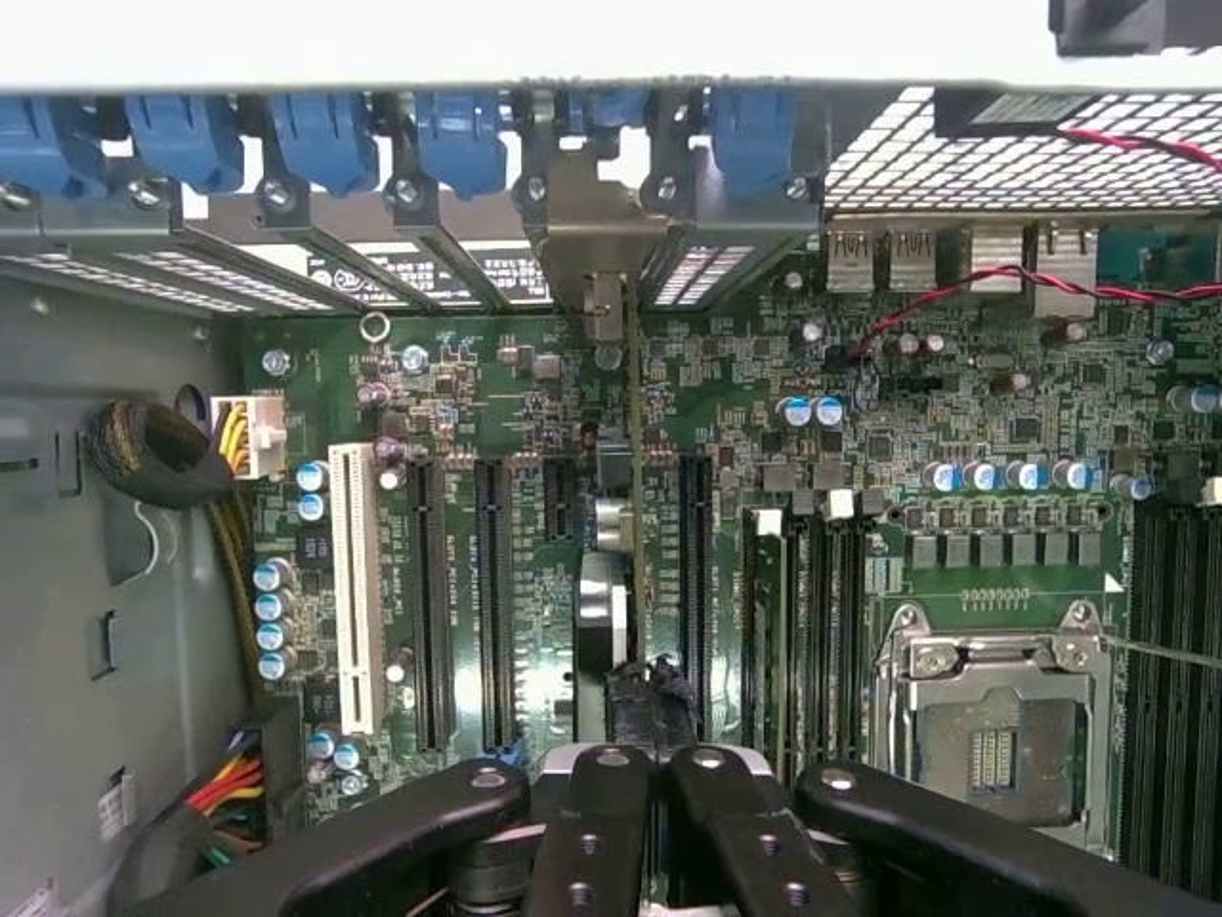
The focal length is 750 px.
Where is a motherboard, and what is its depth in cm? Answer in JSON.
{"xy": [875, 545], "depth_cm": 23.3}
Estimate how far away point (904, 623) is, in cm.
23.5
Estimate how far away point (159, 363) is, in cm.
19.4
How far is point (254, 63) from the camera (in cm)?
7.5
